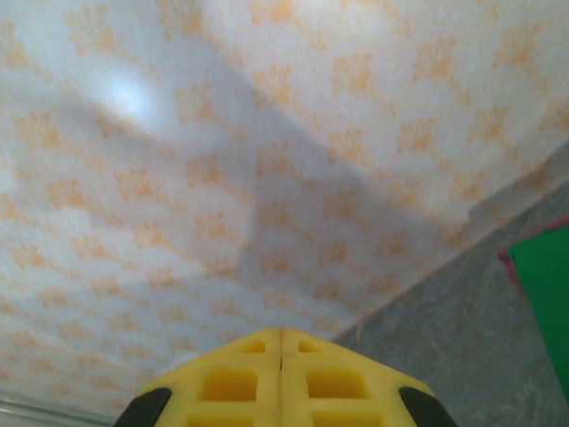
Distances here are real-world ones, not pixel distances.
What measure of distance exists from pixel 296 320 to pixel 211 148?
1.253ft

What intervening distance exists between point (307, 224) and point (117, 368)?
51.9 centimetres

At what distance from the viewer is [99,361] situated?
0.736 m

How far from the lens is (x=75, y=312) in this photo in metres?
0.639

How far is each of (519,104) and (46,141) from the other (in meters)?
0.586

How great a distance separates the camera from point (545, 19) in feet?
1.314

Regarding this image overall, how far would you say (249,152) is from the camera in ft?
1.555

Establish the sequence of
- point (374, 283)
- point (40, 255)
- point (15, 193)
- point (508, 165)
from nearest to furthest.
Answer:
point (15, 193)
point (508, 165)
point (40, 255)
point (374, 283)

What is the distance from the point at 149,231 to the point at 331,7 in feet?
1.245

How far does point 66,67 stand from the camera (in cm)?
39.1

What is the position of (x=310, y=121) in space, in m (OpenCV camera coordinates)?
(0.032, -0.113, 0.454)

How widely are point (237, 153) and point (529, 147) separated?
1.301 ft

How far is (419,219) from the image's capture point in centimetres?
56.7

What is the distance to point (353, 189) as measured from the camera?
0.524 m

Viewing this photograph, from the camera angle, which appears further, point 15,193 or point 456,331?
point 456,331

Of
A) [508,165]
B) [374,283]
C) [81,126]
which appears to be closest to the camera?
[81,126]

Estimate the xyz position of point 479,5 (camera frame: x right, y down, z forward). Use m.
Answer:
(0.206, -0.221, 0.386)

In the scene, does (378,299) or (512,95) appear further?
(378,299)

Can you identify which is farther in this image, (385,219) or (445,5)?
(385,219)

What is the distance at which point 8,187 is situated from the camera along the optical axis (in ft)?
1.563

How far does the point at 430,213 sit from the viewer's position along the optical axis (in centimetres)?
56.2

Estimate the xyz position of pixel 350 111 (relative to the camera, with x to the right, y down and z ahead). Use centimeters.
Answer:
(8.1, -12.4, 45.0)

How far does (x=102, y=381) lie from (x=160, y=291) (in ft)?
1.070
